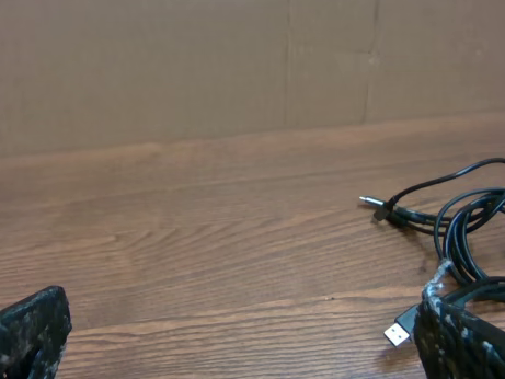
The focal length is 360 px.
1. Looking down from my wrist, is the small connector at (400, 331) off to my left?
no
2. From the gripper's perspective, how far above or below its aim is the small connector at (400, 331)?
down 12.6 centimetres
3. How far does the hand need to go straight ahead to be even with the small connector at (400, 331)?
10.2 centimetres
